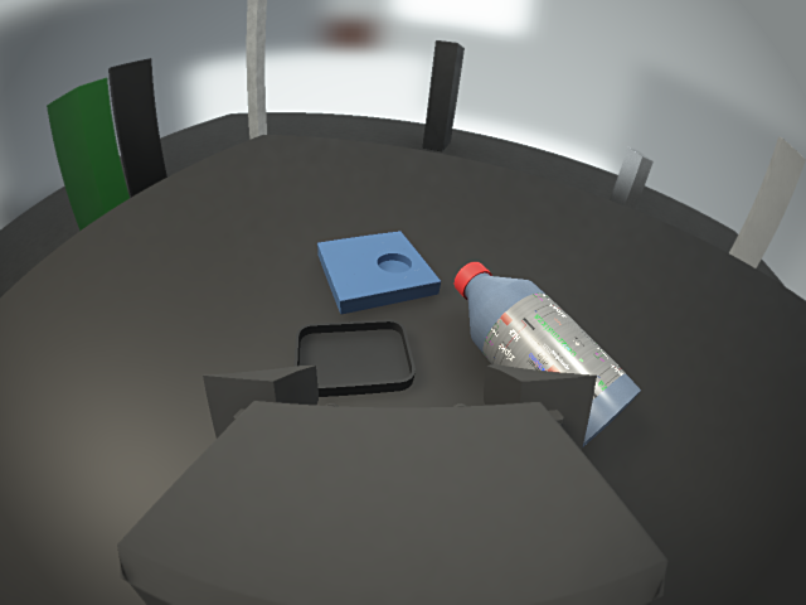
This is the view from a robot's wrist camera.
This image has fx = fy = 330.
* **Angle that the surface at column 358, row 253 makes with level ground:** 0 degrees
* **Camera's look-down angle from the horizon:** 41 degrees
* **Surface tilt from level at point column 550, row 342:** 29 degrees
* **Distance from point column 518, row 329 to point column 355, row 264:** 6 inches
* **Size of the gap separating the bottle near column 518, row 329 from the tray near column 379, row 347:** 2 inches
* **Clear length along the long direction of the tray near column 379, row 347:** 3 inches
